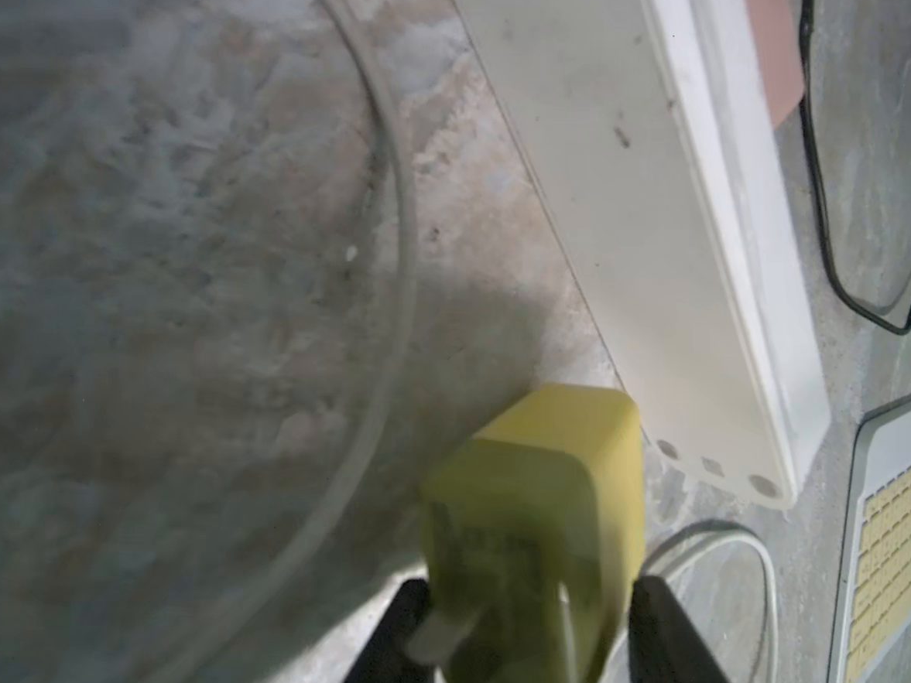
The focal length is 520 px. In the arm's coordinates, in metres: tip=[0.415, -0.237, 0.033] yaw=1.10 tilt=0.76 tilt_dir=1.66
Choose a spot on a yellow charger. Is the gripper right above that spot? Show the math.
Yellow charger: pixel (544, 476)
Where the gripper would land: (530, 601)
Error right in the image ≈ -0.004 m
Error up in the image ≈ 0.025 m
Image right, in the arm's axes = (cos(yaw), sin(yaw)) = (cos(1.10), sin(1.10)) = (0.454, 0.891)
Image up, in the arm's axes = (-sin(yaw), cos(yaw)) = (-0.891, 0.454)
Move = error right · image right + error up · image up = -0.004 · (0.454, 0.891) + 0.025 · (-0.891, 0.454) = (-0.024, 0.008) m
Target = tip + move = (0.415, -0.237) + (-0.024, 0.008) = (0.391, -0.229) m
Length of the move = √((-0.024)² + 0.008²) = 0.025 m
Lined up (within 0.02 m)? 0.025 ≥ 0.02, so no
